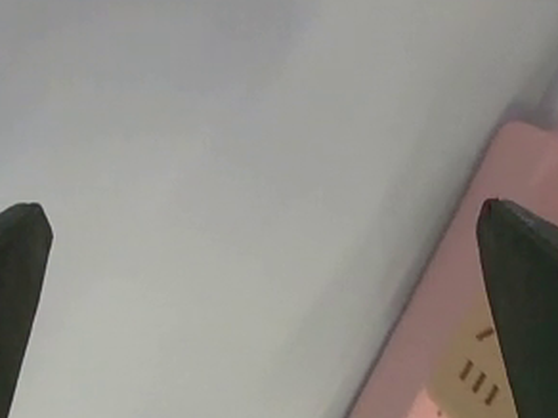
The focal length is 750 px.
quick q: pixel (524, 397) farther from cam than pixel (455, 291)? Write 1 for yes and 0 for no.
0

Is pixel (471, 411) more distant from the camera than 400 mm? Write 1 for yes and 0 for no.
0

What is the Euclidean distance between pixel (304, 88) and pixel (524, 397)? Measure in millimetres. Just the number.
124

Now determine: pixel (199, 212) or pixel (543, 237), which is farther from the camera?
pixel (199, 212)

